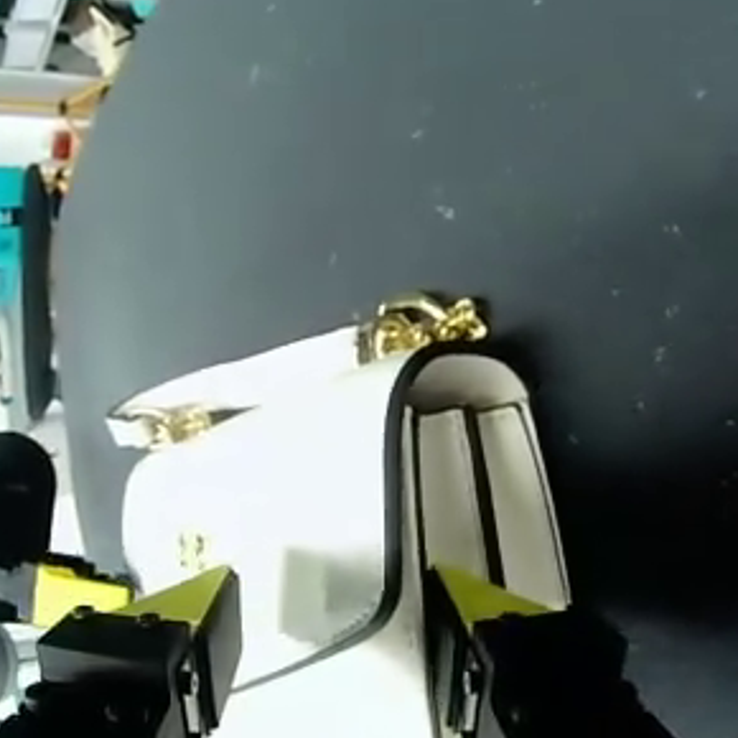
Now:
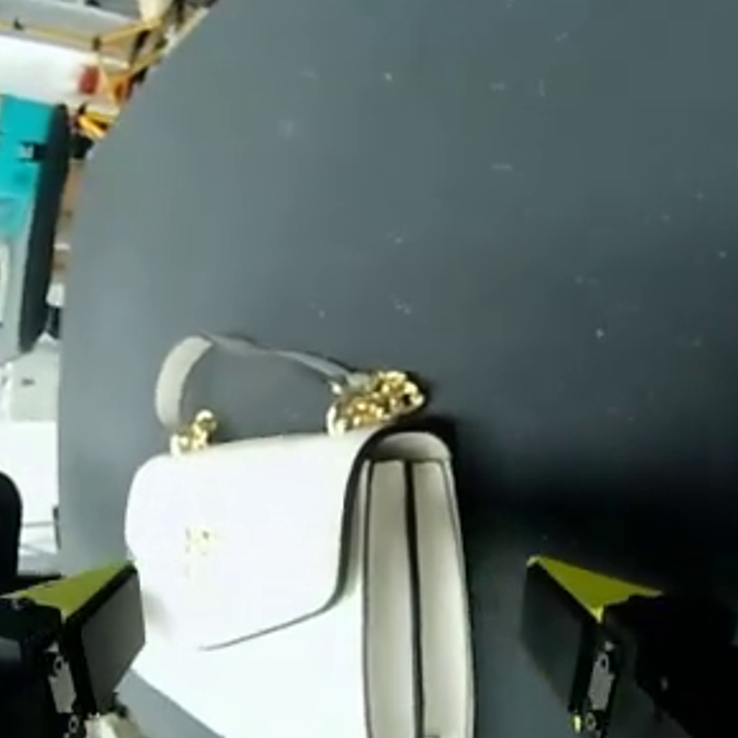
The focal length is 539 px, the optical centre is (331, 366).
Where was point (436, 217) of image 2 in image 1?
[464, 92]
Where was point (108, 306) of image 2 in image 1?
[98, 344]
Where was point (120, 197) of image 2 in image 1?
[95, 225]
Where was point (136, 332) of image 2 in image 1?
[129, 362]
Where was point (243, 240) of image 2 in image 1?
[226, 214]
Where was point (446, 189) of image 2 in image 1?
[469, 56]
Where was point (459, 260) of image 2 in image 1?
[510, 131]
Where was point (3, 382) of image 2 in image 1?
hidden
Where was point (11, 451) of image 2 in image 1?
hidden
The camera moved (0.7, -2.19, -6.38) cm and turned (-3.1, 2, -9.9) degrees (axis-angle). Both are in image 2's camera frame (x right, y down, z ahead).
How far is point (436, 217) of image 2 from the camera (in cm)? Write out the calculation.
Match in image 1: (464, 92)
Lens distortion: too large to triangulate
Estimated depth ~ 19.9 cm
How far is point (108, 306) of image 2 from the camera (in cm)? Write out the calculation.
Match in image 1: (98, 344)
Lens distortion: too large to triangulate
Estimated depth ~ 52.4 cm
